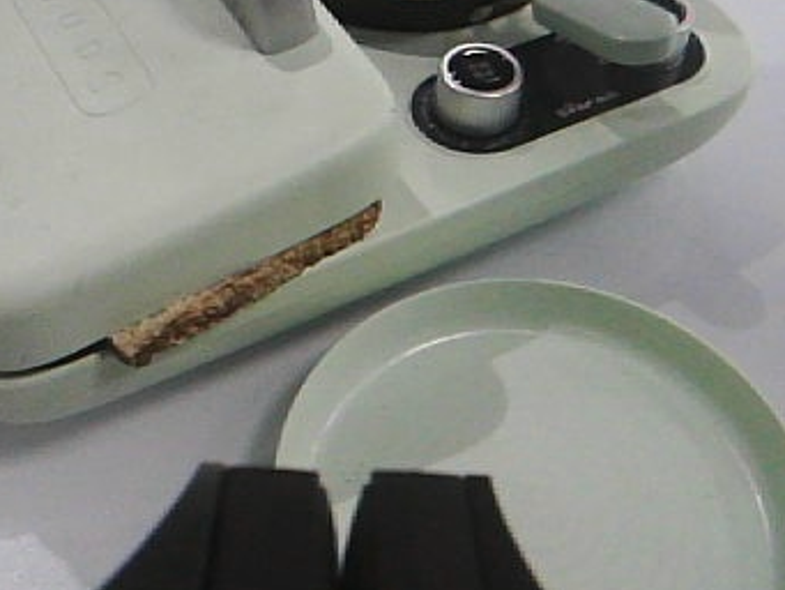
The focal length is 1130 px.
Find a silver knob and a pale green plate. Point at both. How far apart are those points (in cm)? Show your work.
Silver knob: pixel (479, 77), depth ≈ 43.3 cm
Pale green plate: pixel (650, 475), depth ≈ 40.7 cm
Difference across the image ≈ 16.0 cm
Depth difference = 43.3 - 40.7 = 2.6 cm
Straight-line distance = sqrt(difference across the image^2 + depth difference^2) = sqrt(16.0^2 + 2.6^2) = 16.2 cm
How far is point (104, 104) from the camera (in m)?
0.375
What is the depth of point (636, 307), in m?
0.435
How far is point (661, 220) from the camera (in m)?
0.496
